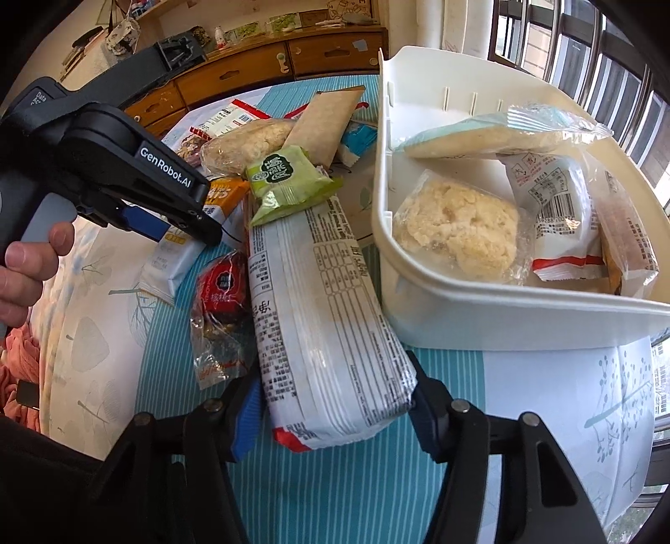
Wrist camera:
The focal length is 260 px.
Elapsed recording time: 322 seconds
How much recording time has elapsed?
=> 322 seconds
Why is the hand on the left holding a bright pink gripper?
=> It's not pink; the gripper is mostly black.
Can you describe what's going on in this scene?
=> A black gripper reaches over a table where a pile of packaged snacks sits beside an open plastic bin that already holds a few packets. Another black gripper, held by a hand, comes in from the left. Wooden drawers stand in the background, and there are windows with bars on the right.
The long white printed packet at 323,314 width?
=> 5.3cm
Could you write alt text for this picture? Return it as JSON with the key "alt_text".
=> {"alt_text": "Two black grippers over a table with assorted wrapped snacks and an open plastic bin"}
